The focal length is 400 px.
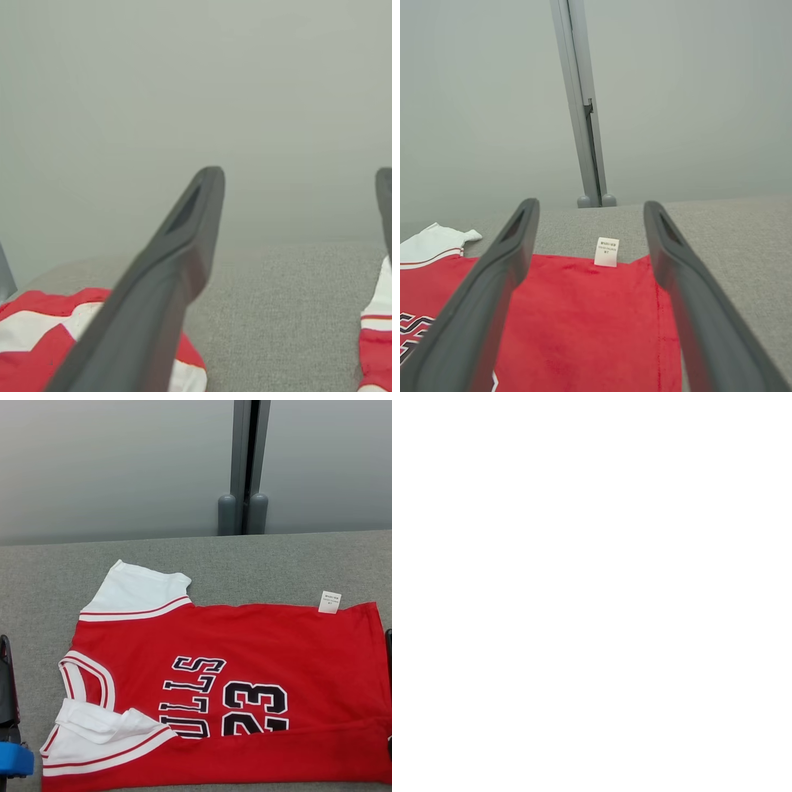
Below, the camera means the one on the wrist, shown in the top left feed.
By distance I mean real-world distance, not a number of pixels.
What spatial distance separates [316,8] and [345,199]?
0.337m

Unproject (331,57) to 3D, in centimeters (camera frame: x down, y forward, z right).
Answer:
(-22.1, 59.3, 21.3)

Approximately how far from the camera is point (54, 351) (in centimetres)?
30.9

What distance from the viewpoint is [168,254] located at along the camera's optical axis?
0.269 feet

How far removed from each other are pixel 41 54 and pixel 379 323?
0.693 meters

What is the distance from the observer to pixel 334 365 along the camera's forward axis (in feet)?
0.930

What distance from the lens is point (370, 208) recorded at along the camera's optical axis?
0.681 meters

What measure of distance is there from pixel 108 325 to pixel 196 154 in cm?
67.6

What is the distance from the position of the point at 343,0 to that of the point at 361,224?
0.399m

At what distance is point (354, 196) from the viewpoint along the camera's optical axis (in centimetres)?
68.2

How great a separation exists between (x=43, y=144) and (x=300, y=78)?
1.606 ft

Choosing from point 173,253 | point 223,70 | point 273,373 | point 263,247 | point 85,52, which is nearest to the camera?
point 173,253

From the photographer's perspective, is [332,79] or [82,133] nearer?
[332,79]

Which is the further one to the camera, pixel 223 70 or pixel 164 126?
pixel 164 126

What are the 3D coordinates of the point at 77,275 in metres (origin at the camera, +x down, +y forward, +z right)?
(0.089, 0.514, -0.127)

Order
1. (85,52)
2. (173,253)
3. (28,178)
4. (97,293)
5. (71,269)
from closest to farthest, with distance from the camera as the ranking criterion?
(173,253)
(97,293)
(71,269)
(85,52)
(28,178)

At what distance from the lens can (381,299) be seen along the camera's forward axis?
12.95 inches

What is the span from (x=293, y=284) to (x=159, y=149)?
0.441m

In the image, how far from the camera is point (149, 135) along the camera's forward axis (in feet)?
2.466

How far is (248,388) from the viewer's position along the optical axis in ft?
0.947

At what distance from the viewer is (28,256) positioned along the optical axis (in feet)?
3.148

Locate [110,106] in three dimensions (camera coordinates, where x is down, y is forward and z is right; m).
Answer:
(-0.158, 0.749, -0.143)

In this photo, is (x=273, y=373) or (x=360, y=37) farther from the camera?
(x=360, y=37)
